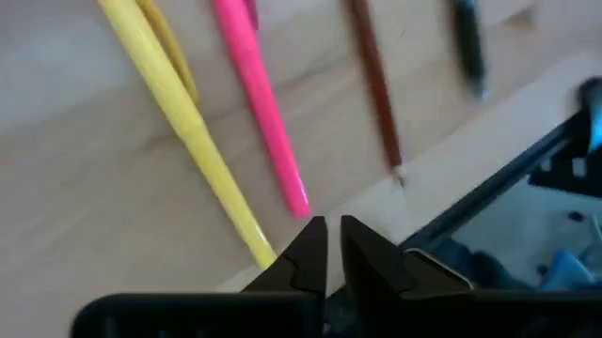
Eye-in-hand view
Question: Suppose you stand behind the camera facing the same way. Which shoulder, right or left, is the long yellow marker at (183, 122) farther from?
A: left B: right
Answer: B: right

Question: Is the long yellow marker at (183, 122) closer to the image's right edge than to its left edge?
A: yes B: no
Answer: B: no

